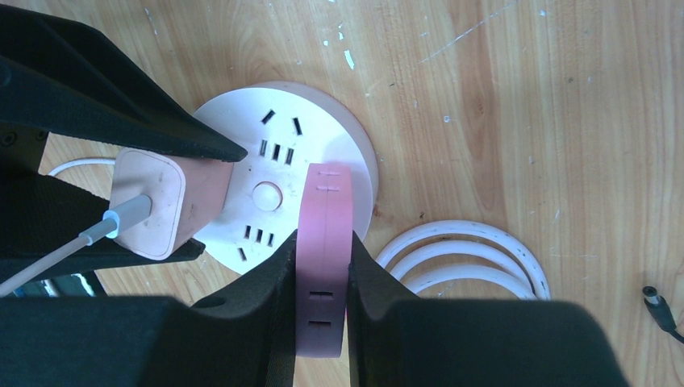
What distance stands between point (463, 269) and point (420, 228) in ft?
0.110

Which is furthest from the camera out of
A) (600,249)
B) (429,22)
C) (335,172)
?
(600,249)

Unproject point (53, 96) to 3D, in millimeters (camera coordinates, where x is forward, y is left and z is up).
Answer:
(94, 78, 26)

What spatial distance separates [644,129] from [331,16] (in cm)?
14.9

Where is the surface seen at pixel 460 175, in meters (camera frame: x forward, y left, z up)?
(0.175, -0.061, 0.008)

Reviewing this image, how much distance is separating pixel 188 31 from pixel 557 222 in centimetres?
20.9

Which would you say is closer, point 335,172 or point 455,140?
point 335,172

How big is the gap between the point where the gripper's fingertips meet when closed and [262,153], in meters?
0.047

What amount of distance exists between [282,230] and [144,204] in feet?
0.213

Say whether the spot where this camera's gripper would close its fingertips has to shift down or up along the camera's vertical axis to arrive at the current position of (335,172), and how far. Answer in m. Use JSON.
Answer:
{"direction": "up", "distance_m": 0.026}

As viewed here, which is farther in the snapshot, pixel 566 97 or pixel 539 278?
pixel 539 278

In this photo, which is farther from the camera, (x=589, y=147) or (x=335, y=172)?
(x=589, y=147)

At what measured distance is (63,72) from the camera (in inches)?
4.62

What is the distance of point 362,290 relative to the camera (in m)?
0.082

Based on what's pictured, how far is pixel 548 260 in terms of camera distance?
0.183 metres

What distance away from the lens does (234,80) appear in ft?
0.580

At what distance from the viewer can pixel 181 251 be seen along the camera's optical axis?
149 mm

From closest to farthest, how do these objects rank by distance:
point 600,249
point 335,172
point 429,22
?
point 335,172
point 429,22
point 600,249

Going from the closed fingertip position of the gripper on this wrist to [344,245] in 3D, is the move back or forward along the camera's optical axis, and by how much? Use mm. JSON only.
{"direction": "back", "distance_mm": 46}

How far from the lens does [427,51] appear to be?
15.6cm

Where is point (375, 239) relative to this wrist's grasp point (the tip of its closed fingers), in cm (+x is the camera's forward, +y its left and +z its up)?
(4.7, -2.7, -0.8)

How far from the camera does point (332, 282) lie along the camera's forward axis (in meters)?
0.103

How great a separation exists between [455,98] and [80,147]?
21.7cm

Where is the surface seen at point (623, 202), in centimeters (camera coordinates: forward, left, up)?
(16.6, -13.8, -0.5)

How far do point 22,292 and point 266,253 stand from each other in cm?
22.7

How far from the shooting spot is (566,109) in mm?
155

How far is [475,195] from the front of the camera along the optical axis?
17.7cm
